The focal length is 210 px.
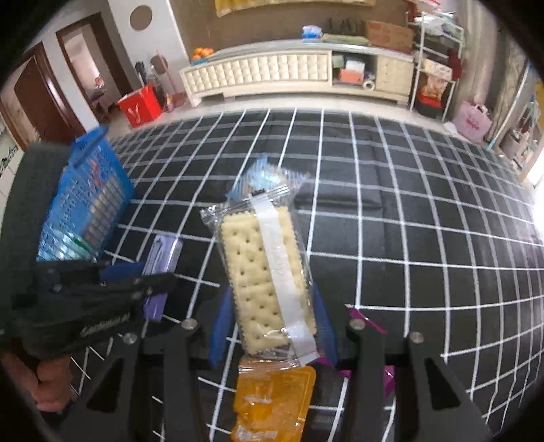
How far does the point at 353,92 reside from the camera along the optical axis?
1107 mm

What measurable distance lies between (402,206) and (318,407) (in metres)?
0.228

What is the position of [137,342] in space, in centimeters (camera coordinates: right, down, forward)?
(-5.4, 4.5, 6.1)

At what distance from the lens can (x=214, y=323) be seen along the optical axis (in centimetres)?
8.0

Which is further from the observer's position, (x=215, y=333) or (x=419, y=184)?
(x=419, y=184)

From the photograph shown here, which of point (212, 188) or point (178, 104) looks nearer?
point (212, 188)

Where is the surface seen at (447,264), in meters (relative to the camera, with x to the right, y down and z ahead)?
(0.191, 0.036, 0.166)

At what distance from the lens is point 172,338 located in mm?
66

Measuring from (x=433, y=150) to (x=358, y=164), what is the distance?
16.4 centimetres

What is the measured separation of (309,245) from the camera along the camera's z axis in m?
0.205

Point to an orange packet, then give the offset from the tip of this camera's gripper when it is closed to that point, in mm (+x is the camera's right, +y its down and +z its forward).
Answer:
(272, 401), offset (-1, 103, -1)

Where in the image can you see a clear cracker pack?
(269,272)

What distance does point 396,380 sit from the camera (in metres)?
0.058

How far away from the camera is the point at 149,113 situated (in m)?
1.388

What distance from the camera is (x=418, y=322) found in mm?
146

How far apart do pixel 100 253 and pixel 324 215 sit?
0.307 meters

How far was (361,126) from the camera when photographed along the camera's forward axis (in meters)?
0.300

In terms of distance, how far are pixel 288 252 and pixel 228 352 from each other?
120 mm

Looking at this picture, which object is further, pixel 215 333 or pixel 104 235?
pixel 104 235
